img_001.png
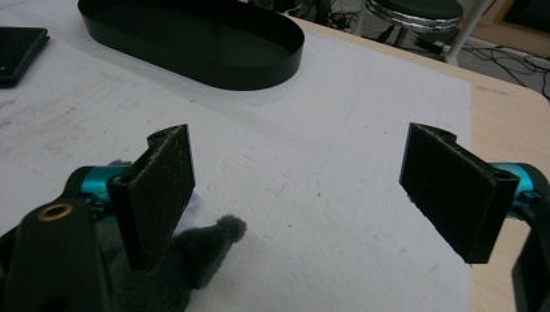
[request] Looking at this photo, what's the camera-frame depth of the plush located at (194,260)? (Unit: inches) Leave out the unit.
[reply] 5.8
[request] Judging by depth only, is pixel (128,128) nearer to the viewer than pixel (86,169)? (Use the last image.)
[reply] no
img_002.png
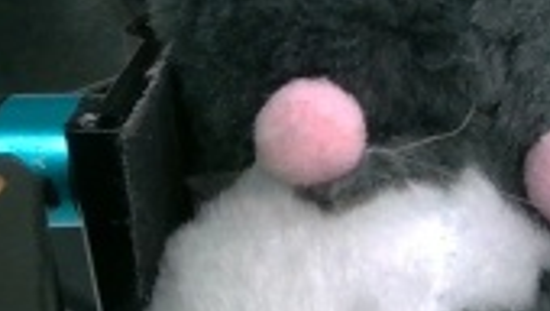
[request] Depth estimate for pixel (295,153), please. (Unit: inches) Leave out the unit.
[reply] 3.1
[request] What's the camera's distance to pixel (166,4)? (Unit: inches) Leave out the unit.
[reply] 3.5
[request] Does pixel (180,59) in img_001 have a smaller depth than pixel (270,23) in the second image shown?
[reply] no
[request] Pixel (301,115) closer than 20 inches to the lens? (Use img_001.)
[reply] yes
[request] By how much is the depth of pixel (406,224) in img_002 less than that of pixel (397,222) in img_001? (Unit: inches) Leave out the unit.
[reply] 5.3
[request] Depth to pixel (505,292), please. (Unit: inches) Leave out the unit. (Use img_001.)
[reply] 7.5
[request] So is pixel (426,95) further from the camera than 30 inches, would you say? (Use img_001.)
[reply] no
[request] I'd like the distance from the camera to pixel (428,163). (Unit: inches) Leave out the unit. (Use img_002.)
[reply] 3.2
